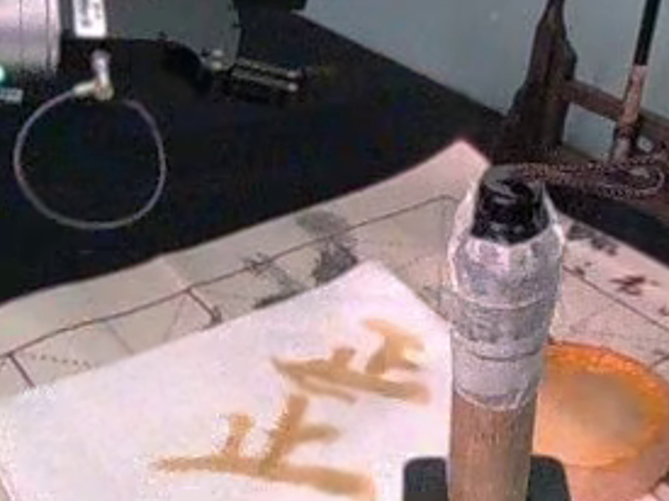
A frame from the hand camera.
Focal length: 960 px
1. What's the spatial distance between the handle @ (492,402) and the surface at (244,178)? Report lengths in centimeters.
About 55.2 centimetres.
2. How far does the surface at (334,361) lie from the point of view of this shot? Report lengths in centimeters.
About 50.0 centimetres.
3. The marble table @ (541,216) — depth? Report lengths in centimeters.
Not in view.
